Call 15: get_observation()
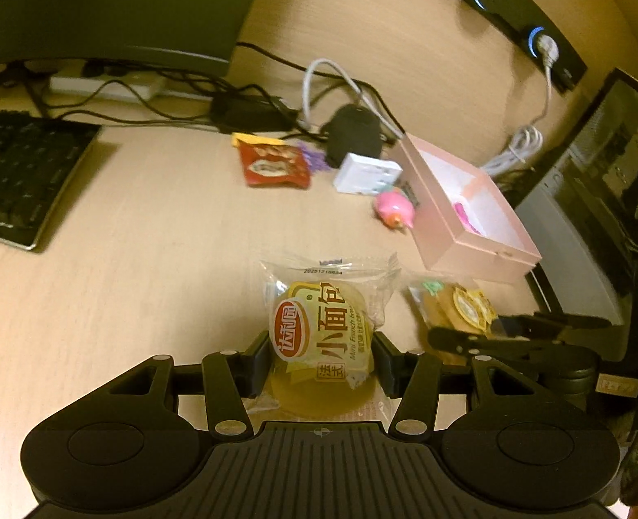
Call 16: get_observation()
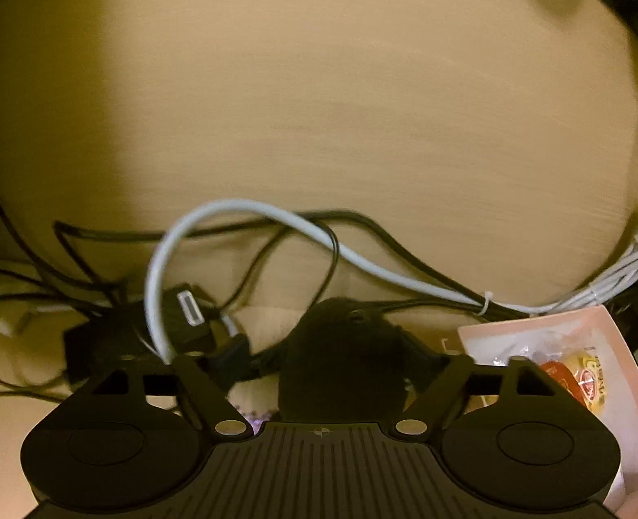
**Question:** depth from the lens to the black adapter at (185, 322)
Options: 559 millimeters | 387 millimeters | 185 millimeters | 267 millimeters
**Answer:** 185 millimeters

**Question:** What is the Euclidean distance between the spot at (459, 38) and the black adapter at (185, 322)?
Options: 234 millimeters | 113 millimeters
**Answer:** 234 millimeters

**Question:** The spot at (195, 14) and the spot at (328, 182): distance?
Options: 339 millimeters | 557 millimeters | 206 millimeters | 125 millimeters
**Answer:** 125 millimeters

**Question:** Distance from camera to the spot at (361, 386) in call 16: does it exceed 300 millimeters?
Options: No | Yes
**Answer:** No

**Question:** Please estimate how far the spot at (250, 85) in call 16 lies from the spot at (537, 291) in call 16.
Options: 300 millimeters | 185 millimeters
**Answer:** 300 millimeters

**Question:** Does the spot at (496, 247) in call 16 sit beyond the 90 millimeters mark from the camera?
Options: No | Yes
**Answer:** Yes

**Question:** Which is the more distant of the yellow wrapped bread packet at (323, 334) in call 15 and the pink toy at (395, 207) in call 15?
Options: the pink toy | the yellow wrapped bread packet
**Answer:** the pink toy

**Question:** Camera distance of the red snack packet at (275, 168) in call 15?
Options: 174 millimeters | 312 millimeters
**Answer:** 312 millimeters

